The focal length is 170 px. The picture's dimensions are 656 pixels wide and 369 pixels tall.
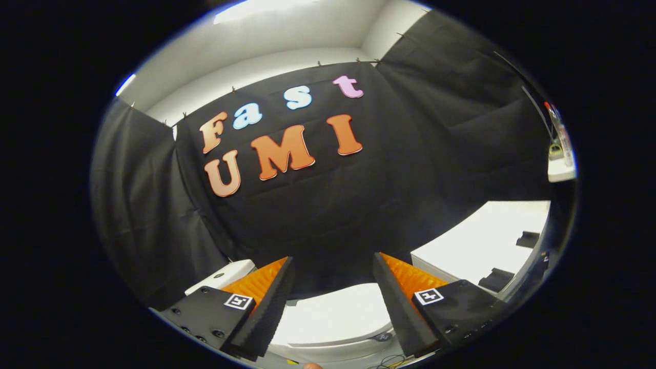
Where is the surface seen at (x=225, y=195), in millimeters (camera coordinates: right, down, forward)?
(-814, 31, 1086)

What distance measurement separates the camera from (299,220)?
1.128 meters

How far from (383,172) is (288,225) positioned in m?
0.799

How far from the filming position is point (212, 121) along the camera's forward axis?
3.500ft

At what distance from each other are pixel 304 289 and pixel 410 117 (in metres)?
1.876

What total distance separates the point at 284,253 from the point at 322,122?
1.143 m

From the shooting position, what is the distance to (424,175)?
117.4 cm

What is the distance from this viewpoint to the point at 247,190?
110.0 cm

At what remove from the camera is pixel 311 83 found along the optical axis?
3.671 ft

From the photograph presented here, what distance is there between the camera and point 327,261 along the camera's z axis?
115.1cm

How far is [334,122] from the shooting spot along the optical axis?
1138 millimetres

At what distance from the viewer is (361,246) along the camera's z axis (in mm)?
1158

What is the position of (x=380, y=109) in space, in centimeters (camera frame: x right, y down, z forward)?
(37.5, -75.5, 117.3)

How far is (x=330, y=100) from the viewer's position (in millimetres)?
1141

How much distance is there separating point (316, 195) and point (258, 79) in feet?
4.695

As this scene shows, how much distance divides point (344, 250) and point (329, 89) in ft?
4.773

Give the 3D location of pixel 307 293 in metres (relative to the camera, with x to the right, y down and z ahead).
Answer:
(-0.219, 0.996, 1.171)

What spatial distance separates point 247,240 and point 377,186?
107.5 cm
